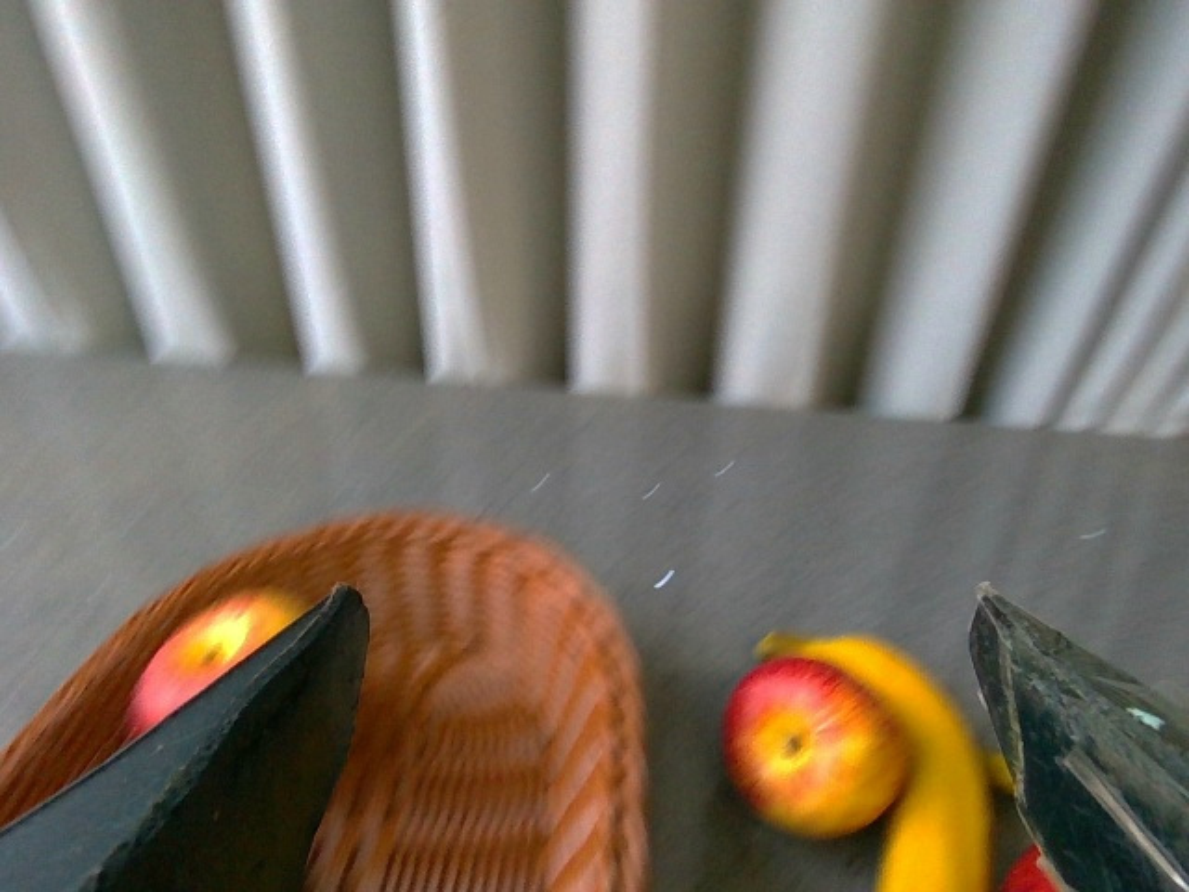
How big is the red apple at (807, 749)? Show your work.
Actual size ≈ 6.8 cm
Edge pixels: (751, 806), (867, 690)
Size in the image = √((867 - 751)² + (806 - 690)²) = 164 px
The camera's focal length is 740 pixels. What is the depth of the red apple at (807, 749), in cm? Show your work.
Depth = focal length · actual size / size in the image = 740 · 6.8 / 164 = 30.7 cm
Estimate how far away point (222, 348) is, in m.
0.644
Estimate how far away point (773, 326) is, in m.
0.565
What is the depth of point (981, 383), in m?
0.608
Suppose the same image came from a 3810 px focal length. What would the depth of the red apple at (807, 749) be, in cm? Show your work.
Depth = focal length · actual size / size in the image = 3810 · 6.8 / 164 = 158.0 cm
